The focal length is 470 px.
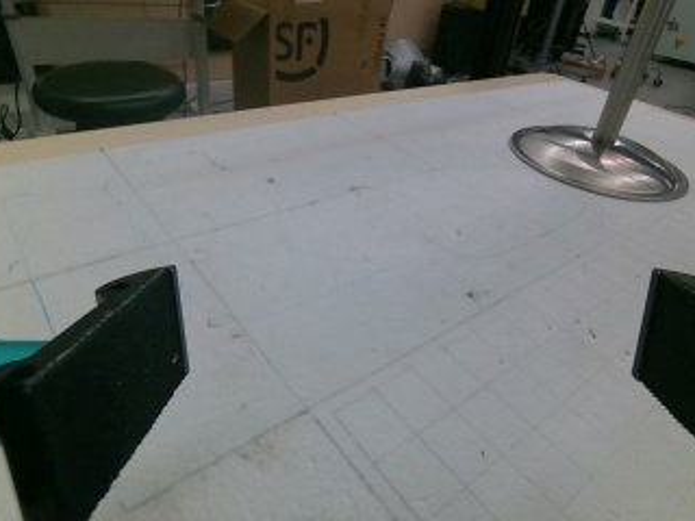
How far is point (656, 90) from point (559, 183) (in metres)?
4.004

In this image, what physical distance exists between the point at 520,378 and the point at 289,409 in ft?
0.315

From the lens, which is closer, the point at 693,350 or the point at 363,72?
the point at 693,350

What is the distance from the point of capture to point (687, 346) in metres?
0.080

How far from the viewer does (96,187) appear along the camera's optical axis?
290 millimetres

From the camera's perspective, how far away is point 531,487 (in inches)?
6.13

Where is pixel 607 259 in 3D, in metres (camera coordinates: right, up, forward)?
(0.155, 0.001, 0.276)

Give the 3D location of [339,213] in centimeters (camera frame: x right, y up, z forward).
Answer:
(-0.5, 2.9, 29.1)

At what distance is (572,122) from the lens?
1.624 feet

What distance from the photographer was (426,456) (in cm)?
16.2

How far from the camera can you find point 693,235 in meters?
0.311

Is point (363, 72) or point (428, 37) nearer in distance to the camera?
point (363, 72)

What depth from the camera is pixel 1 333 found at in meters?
0.191

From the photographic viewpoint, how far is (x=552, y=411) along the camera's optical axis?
0.599 ft

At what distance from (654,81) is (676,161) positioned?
4143 millimetres

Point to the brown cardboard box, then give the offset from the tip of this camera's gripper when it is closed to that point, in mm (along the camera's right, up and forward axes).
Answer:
[309,51], offset (-146, 741, 1537)

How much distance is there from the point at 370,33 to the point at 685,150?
1.527m

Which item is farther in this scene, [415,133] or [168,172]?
[415,133]
